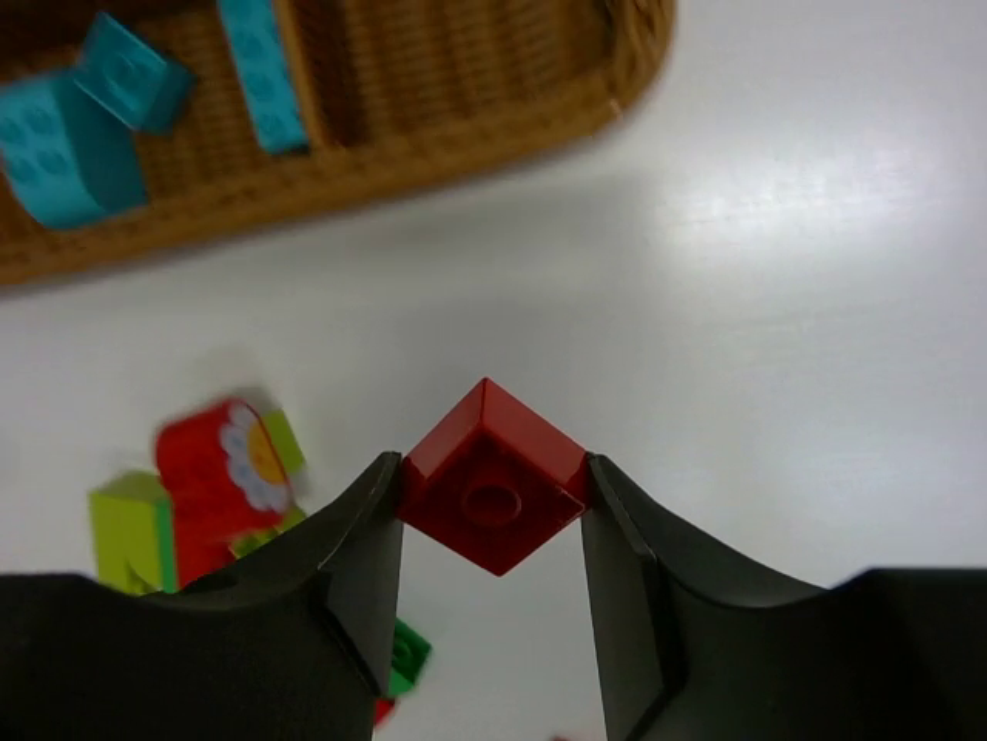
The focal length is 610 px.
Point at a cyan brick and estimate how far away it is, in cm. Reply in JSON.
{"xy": [142, 85], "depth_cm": 25.0}
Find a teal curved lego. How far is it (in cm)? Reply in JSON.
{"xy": [70, 155], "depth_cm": 24.4}
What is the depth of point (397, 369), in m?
0.290
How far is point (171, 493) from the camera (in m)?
0.260
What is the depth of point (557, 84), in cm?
24.0
